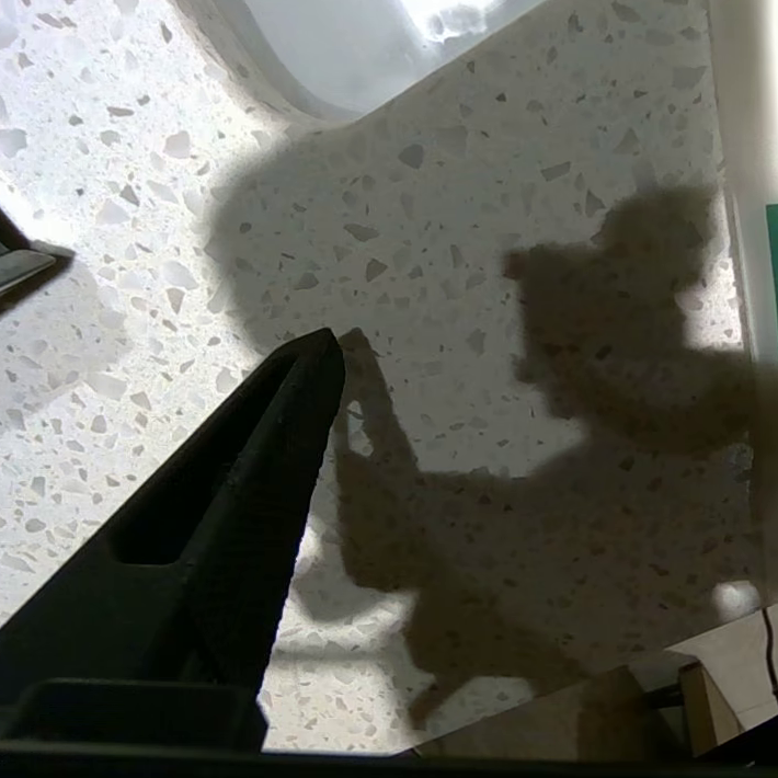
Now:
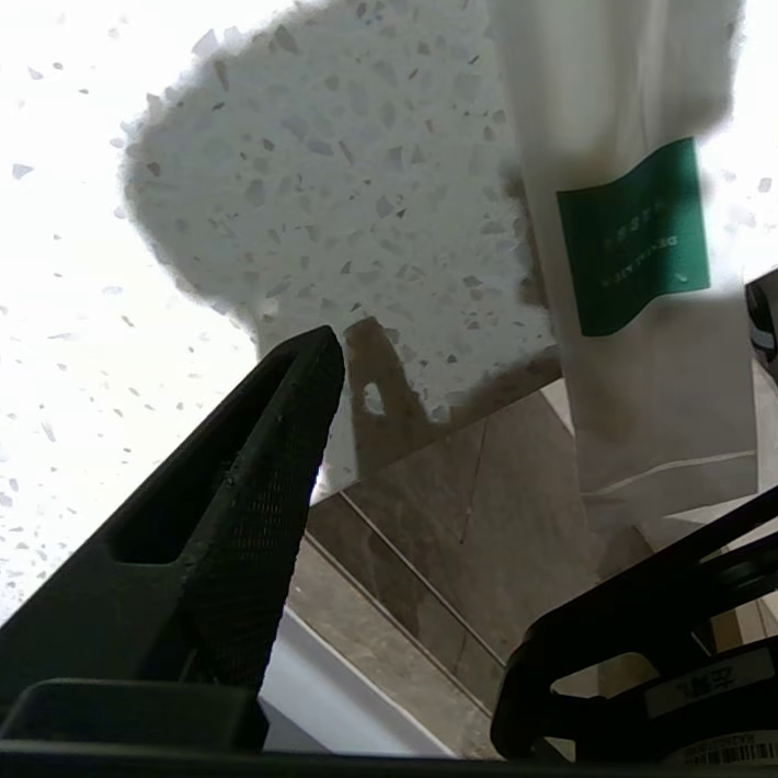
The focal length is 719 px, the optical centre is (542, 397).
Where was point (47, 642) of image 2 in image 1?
on the gripper
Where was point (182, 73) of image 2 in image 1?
hidden
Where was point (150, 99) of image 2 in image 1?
hidden
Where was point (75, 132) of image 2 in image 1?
hidden
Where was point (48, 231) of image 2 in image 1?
hidden
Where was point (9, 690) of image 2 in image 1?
on the gripper
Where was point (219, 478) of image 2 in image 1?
on the gripper
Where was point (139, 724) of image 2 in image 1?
on the gripper
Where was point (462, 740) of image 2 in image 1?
out of view
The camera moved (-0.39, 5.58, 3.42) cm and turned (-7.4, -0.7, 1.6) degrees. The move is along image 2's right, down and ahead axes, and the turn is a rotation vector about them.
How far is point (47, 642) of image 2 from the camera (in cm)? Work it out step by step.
In image 1: it moves with the camera, so can't triangulate
Estimated depth ~ 6.5 cm
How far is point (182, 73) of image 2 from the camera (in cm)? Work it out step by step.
In image 1: hidden, so can't triangulate
Estimated depth ~ 12.0 cm
